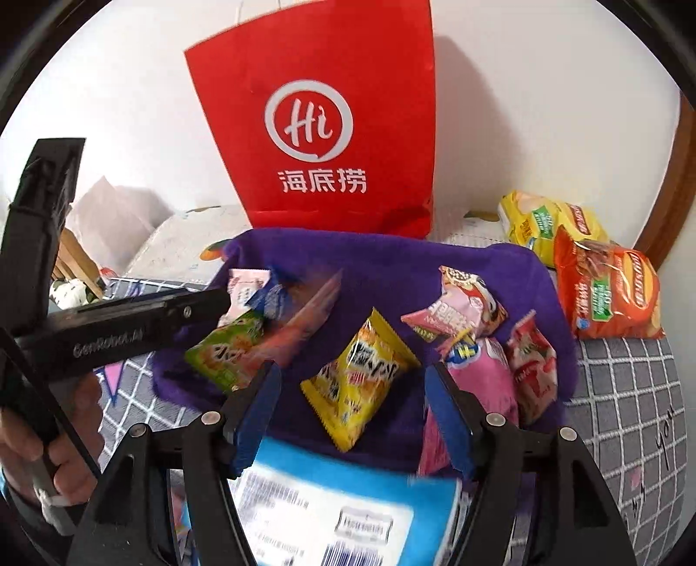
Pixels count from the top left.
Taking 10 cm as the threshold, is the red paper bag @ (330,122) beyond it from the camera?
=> Yes.
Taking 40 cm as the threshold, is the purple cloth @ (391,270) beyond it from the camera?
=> No.
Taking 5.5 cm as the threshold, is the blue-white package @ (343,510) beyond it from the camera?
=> Yes.
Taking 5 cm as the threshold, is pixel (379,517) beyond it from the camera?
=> Yes.
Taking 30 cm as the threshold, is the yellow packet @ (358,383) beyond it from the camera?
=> No.
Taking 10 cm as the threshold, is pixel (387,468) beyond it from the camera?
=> Yes.
